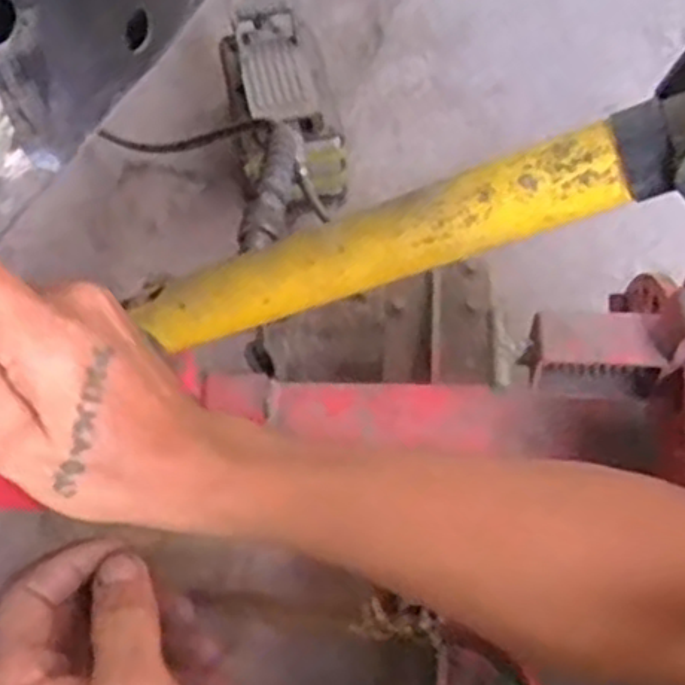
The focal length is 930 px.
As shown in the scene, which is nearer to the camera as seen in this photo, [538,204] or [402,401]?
[538,204]

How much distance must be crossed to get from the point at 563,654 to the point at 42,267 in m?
0.954

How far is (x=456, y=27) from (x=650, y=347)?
0.918 meters

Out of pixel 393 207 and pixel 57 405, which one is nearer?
pixel 57 405

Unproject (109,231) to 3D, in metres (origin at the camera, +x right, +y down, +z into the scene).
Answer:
(-0.297, -0.141, 1.197)

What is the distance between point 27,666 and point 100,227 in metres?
0.929

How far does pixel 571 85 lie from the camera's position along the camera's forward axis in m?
1.437

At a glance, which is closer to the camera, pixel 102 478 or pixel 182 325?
pixel 102 478

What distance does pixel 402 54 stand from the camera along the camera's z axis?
1.419 meters

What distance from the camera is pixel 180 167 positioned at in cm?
134.7

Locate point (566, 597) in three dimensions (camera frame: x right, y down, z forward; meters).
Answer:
(0.089, 0.101, 0.367)

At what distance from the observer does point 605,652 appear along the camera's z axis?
36.6 cm

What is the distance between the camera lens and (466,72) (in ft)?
4.595

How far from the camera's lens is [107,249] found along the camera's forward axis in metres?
1.189

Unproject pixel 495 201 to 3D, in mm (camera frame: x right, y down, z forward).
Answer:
(99, -91, 604)

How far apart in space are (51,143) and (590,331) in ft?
1.455

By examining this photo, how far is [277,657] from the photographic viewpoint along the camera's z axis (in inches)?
34.46

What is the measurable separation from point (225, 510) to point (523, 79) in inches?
46.53

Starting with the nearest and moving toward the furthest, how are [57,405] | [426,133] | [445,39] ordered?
[57,405] → [426,133] → [445,39]

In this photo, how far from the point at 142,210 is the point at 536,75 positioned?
2.075 feet

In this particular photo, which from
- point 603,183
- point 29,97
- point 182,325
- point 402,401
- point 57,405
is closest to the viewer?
point 57,405

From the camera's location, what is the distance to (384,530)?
1.219 ft

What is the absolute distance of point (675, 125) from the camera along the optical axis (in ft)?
1.841
